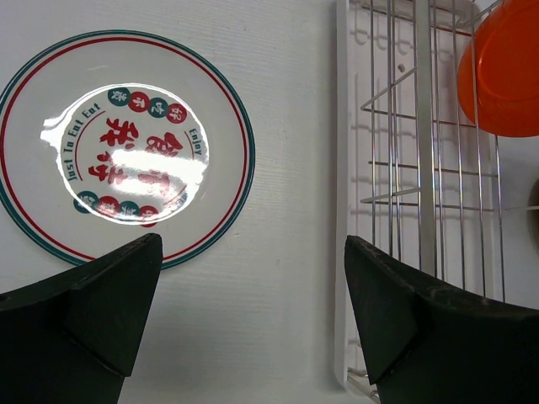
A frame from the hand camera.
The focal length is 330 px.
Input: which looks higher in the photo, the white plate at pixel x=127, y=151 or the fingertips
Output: In the photo, the white plate at pixel x=127, y=151 appears higher than the fingertips.
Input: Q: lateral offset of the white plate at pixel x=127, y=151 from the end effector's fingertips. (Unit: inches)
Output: 4 in left, roughly.
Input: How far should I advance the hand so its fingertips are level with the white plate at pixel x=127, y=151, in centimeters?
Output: It's 13 cm.
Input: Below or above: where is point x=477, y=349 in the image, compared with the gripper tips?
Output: Point x=477, y=349 appears below the gripper tips in the image.
